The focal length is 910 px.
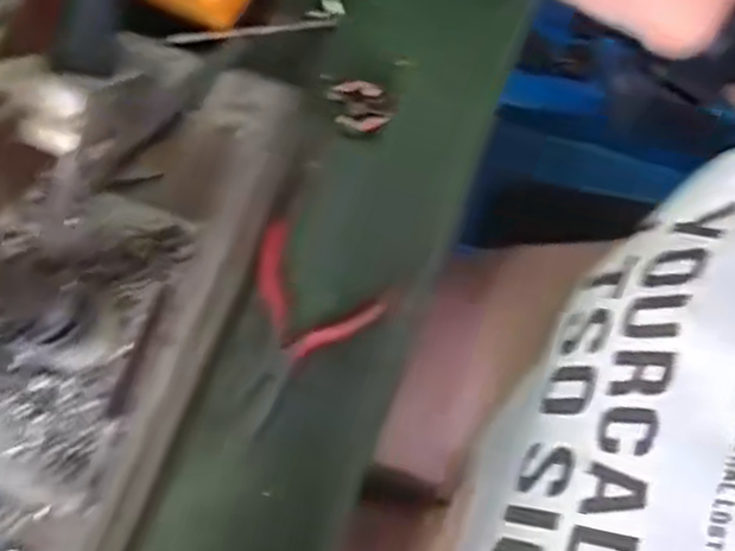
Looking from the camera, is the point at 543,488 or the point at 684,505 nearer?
the point at 684,505

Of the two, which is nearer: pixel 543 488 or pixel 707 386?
pixel 707 386

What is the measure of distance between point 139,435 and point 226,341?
57 mm

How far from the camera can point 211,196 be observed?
0.410 metres

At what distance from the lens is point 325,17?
0.482 meters

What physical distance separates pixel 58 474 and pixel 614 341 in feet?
0.747

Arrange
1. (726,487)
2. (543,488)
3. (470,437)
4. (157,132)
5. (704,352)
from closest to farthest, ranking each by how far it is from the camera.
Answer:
1. (726,487)
2. (704,352)
3. (543,488)
4. (157,132)
5. (470,437)

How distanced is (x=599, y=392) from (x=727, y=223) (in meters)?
0.080

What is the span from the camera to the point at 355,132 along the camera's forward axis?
1.521ft

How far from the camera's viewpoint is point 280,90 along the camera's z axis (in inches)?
16.51

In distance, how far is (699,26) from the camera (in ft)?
1.409

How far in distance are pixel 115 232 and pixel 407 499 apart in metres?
0.329

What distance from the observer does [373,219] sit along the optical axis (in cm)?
47.1

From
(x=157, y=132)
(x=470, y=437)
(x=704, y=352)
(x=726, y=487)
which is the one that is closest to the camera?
(x=726, y=487)

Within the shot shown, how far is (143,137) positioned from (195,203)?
0.124 ft

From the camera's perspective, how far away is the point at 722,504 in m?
0.285

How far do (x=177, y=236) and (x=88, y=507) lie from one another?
11.7 centimetres

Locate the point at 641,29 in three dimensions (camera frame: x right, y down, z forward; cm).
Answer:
(12.8, -11.5, 43.2)

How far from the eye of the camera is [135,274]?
36.2 cm

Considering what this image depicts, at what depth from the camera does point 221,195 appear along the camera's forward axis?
16.15 inches

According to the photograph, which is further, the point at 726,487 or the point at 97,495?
the point at 97,495

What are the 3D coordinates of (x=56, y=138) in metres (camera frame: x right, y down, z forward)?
(-0.094, -0.042, 0.271)

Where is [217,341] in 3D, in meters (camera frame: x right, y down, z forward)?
(-0.067, 0.029, 0.404)
